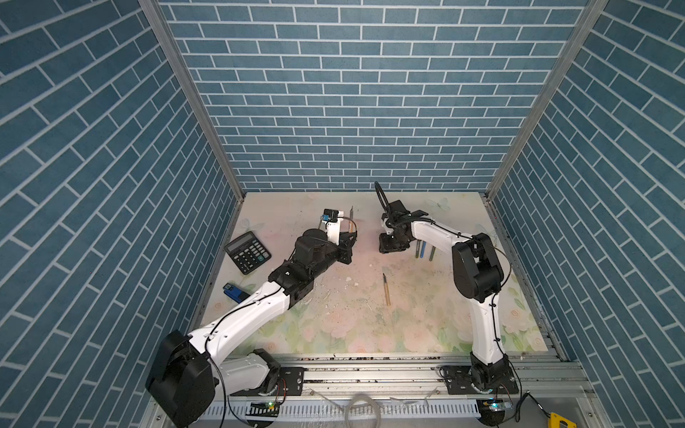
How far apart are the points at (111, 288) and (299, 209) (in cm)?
68.4
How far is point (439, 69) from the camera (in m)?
0.847
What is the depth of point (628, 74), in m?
0.642
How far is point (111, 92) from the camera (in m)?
0.609
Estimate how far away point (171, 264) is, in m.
0.807
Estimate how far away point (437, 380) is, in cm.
76.7
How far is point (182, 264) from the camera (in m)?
0.854
